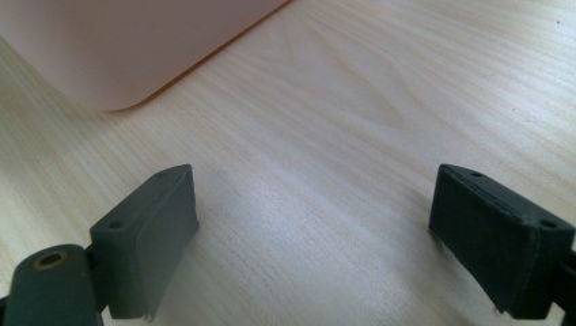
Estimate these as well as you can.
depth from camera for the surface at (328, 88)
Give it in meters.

Relative to the camera, the surface at (328, 88) sits at a depth of 0.133 m.

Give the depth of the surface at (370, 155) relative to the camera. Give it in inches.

From where the picture was taken, the surface at (370, 155) is about 4.6 in away.

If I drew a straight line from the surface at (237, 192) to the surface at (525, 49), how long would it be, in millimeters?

The surface at (237, 192) and the surface at (525, 49) are 155 mm apart.

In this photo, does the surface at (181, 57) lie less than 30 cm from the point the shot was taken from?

Yes

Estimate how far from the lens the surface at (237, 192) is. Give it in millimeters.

The z-distance from the camera to the surface at (237, 192) is 110 mm.

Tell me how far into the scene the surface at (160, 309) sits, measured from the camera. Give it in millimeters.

Looking through the camera, the surface at (160, 309) is about 90 mm away.

